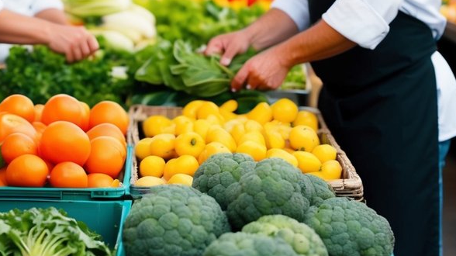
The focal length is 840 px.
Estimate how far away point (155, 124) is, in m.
3.520
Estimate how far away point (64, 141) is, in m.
2.918
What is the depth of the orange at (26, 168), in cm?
282.4
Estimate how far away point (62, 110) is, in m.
3.197
